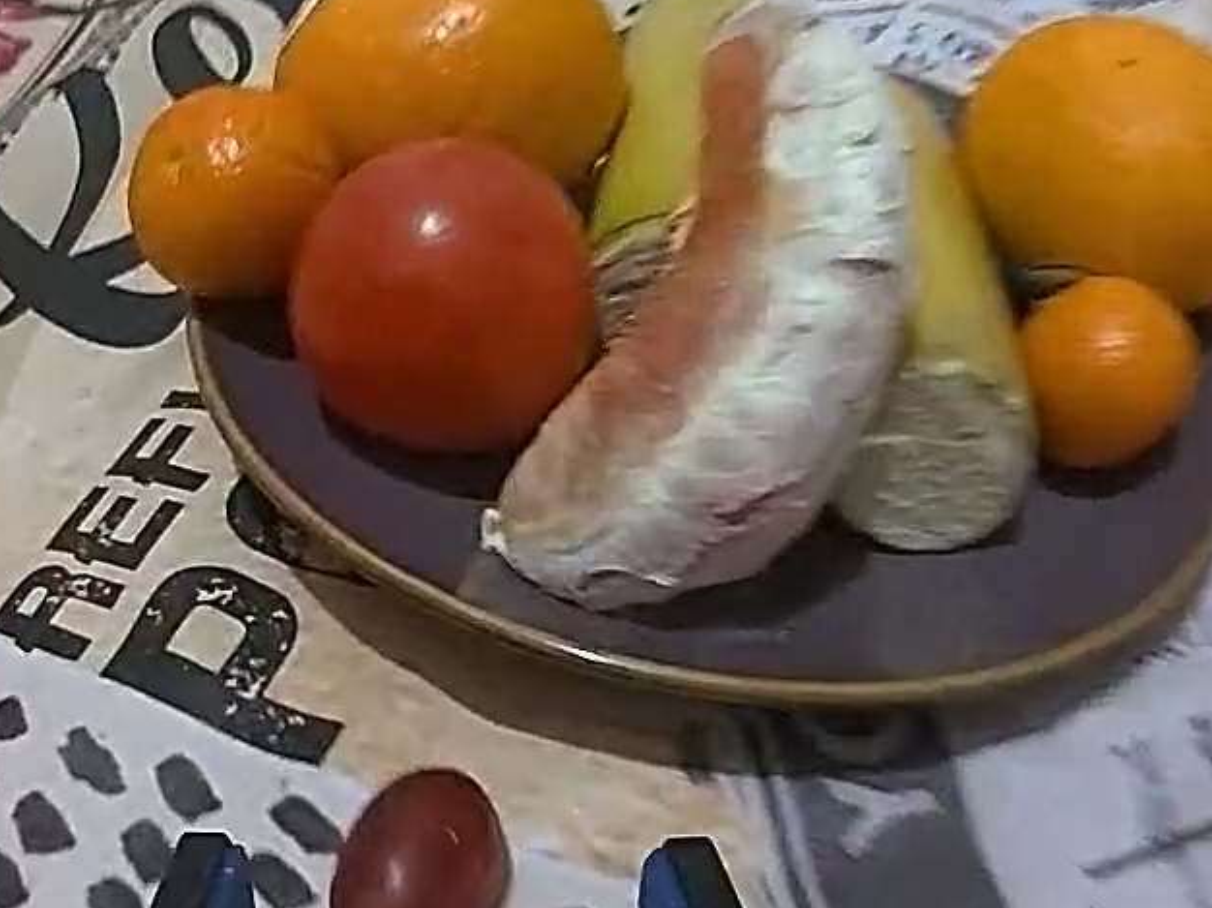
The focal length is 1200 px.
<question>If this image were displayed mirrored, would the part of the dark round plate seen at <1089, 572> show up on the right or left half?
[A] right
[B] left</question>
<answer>[B]</answer>
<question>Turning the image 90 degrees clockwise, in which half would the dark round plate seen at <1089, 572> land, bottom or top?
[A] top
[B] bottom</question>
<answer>[B]</answer>
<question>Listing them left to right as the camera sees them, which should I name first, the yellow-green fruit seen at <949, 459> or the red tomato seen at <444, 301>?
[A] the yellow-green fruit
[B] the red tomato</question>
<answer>[B]</answer>
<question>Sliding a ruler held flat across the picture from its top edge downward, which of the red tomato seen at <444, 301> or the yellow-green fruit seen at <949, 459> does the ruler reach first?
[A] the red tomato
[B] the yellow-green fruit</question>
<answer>[A]</answer>
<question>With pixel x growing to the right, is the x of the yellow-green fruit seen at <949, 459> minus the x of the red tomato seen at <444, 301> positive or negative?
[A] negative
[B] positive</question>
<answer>[B]</answer>
